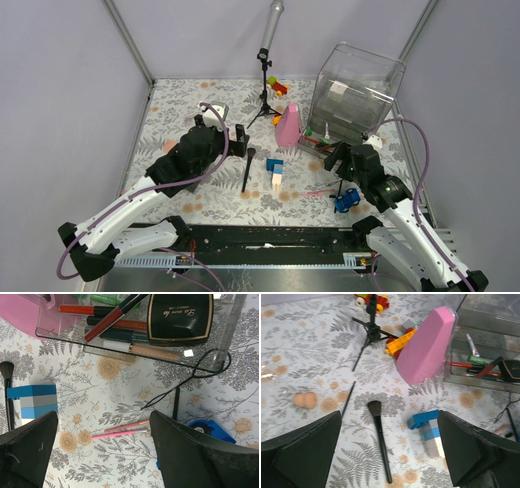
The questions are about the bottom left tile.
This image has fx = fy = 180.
The approach-axis offset between the TCP and the blue toy car located at (210,429) is 0.018 meters.
The black square compact located at (180,318) lies to the gripper's right.
The forward offset of the black square compact located at (180,318) from the gripper's fingertips along the gripper's pointing direction is 0.100 meters.
